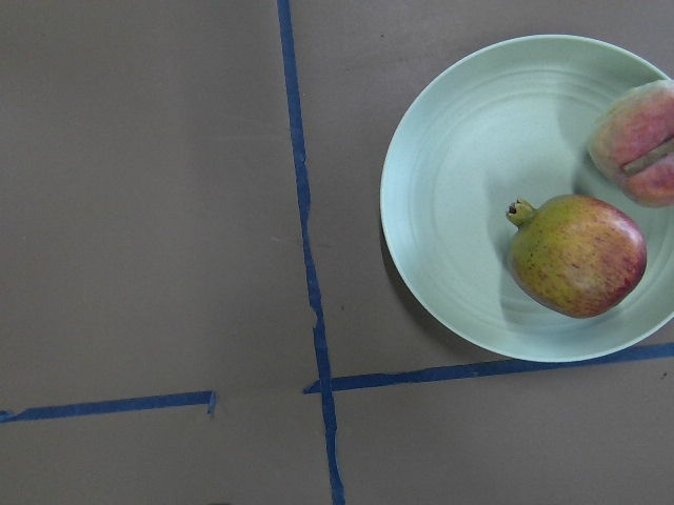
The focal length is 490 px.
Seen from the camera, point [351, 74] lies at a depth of 38.7 cm.
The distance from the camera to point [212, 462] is 38.5 cm.
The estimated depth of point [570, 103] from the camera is 35.6 cm.
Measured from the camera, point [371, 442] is 37.0 cm away.
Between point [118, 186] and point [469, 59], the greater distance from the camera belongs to point [118, 186].
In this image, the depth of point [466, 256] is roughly 36.1 cm.
